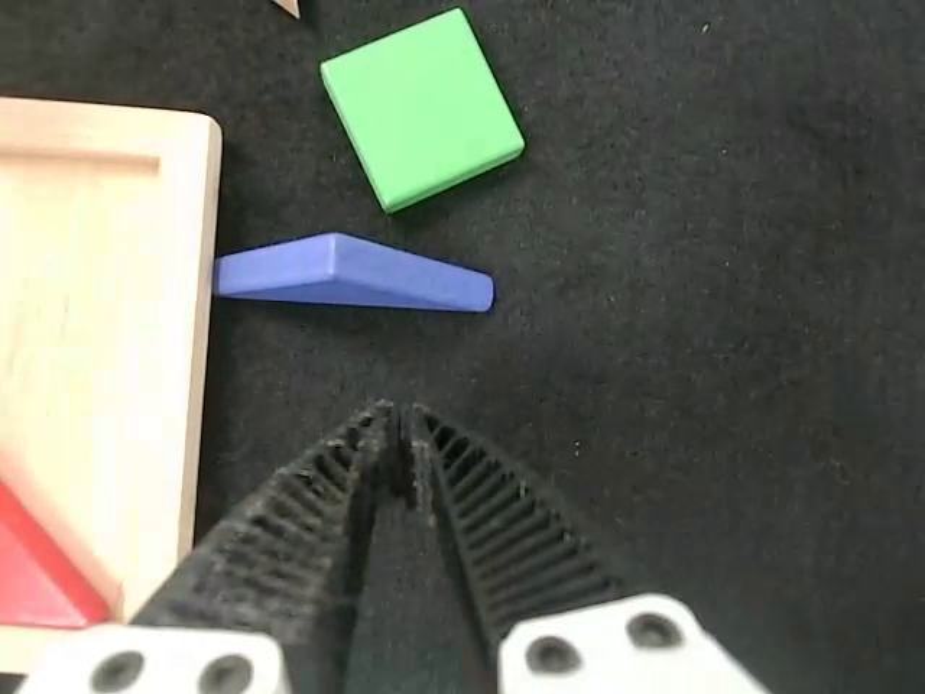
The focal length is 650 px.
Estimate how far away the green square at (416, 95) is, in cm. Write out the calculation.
Actual size ≈ 3.7 cm
Opposite edges: (389, 37), (456, 182)
Size in pixels = √((456 − 389)² + (182 − 37)²) = 160 px
Depth = focal length × actual size ÷ size in pixels = 650 × 3.7 ÷ 160 = 15.0 cm
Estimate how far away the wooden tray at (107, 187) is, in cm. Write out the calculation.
Actual size ≈ 10.3 cm
Opposite edges: (79, 567), (112, 106)
Size in pixels = √((112 − 79)² + (567 − 106)²) = 462 px
Depth = focal length × actual size ÷ size in pixels = 650 × 10.3 ÷ 462 = 14.5 cm
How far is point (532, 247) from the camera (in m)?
0.16
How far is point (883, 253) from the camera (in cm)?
16.8
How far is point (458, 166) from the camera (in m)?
0.15
